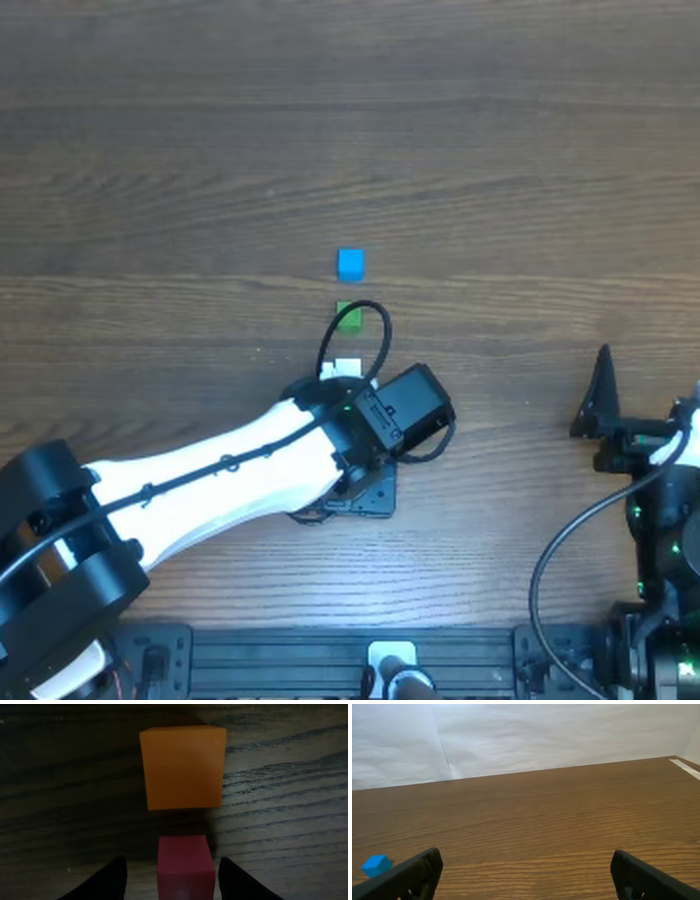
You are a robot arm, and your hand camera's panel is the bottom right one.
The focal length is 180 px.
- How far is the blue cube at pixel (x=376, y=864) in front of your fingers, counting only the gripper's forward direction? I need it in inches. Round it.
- 5 in
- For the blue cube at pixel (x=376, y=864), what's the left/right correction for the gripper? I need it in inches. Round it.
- left 10 in
